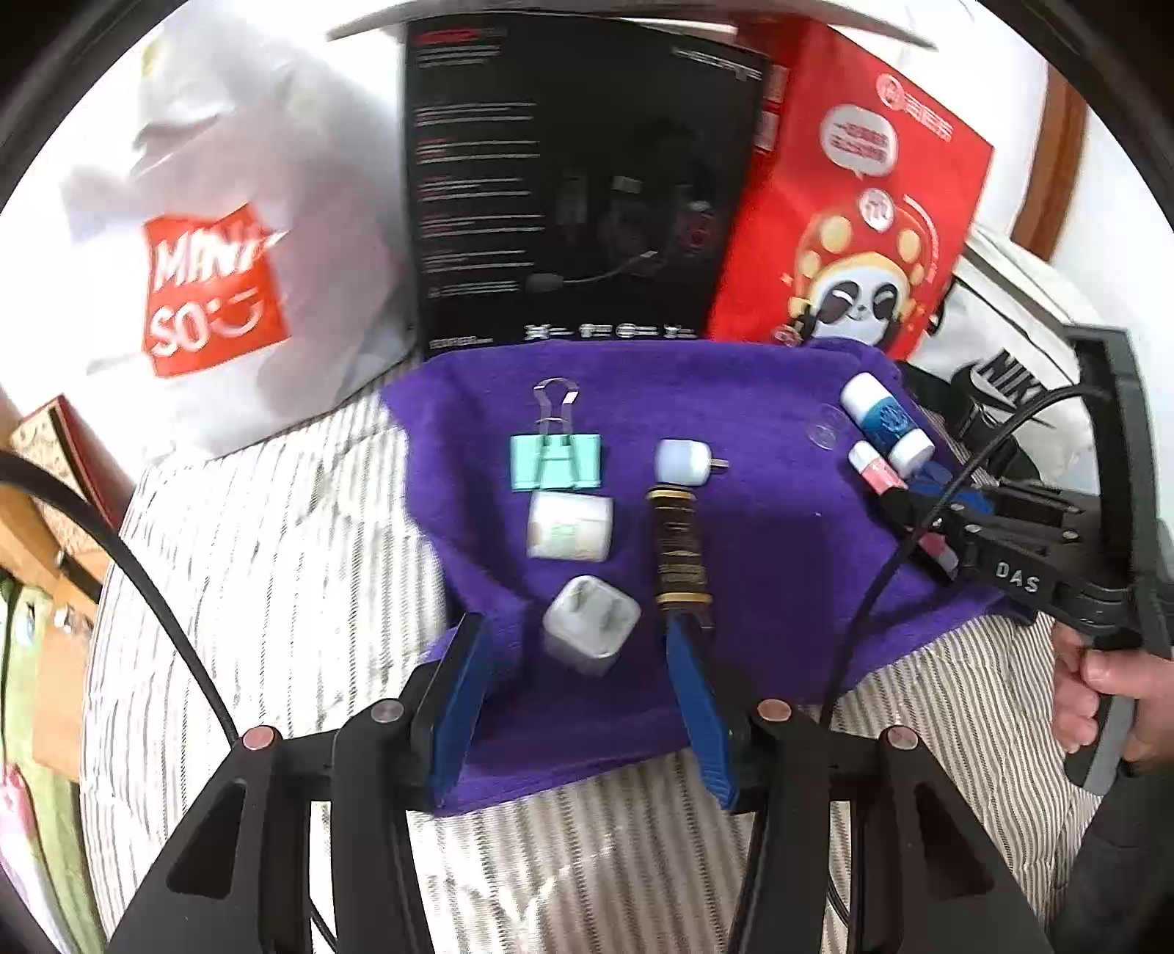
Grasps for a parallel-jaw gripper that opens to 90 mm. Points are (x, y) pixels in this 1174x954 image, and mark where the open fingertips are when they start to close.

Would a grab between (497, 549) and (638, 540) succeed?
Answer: Yes

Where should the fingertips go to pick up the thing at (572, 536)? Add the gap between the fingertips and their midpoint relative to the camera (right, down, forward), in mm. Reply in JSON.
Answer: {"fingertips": [[501, 572], [627, 517]], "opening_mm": 64, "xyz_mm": [-6, 16, 200]}

